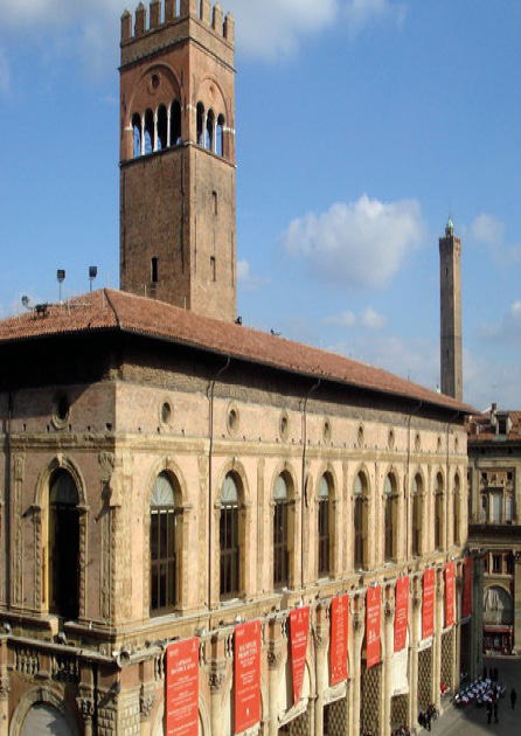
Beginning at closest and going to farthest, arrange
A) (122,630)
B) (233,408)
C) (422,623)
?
1. (122,630)
2. (233,408)
3. (422,623)

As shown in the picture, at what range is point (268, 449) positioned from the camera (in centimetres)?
2786

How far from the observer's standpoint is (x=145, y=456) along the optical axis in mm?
22375

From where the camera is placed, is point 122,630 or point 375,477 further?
point 375,477

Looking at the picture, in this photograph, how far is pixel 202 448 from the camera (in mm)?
24594

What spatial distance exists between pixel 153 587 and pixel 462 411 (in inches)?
1008

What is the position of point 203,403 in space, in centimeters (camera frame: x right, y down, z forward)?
(-161, 101, 2484)

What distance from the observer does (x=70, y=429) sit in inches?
883

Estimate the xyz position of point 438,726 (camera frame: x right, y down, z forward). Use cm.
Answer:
(784, 1577, 3856)

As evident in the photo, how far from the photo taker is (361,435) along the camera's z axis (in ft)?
112

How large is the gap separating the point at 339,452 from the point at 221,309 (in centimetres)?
736

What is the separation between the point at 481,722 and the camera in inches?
1565

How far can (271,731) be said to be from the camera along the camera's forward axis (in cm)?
2692

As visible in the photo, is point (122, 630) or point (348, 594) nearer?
point (122, 630)

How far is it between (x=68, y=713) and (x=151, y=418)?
760cm

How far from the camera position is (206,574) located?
24609mm

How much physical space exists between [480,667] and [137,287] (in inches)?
1118

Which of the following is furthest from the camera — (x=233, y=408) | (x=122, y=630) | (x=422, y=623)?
(x=422, y=623)

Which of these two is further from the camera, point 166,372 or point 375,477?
point 375,477

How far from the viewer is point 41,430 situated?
23.1 metres

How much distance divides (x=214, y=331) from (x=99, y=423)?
6.38 metres

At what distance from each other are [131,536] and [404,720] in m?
21.3

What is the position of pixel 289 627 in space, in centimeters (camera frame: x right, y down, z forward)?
(91, 831, 2798)
